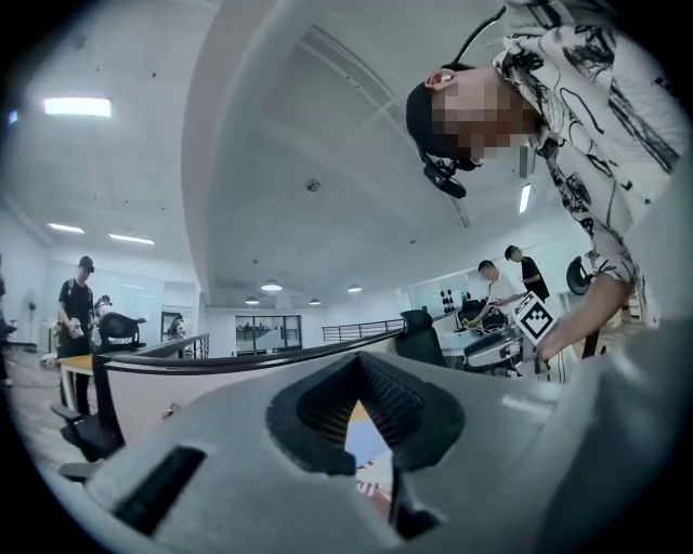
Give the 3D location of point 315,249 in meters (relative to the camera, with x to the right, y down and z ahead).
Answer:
(-1.134, -0.728, 4.830)

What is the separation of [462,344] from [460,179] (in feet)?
10.880

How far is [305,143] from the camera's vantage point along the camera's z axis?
2.032 meters

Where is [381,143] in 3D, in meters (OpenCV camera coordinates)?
(0.451, -2.080, 2.188)

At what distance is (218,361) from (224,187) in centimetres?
318.2

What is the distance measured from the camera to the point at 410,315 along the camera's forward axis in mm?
1156

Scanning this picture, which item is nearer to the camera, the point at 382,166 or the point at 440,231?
the point at 382,166

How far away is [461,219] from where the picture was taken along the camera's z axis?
4.111 meters

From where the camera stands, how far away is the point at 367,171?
8.876 feet

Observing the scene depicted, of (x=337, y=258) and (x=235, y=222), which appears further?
(x=337, y=258)

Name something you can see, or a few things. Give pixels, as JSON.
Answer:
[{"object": "shirt", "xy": [362, 460]}]

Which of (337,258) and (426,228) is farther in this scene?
(337,258)

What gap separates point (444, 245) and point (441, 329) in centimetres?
401.2

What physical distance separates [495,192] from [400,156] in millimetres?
2731

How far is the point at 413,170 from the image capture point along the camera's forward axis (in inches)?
107.27

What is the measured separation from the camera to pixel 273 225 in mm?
3539

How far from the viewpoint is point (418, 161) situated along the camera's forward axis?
100.15 inches

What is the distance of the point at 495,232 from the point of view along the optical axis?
396.4cm
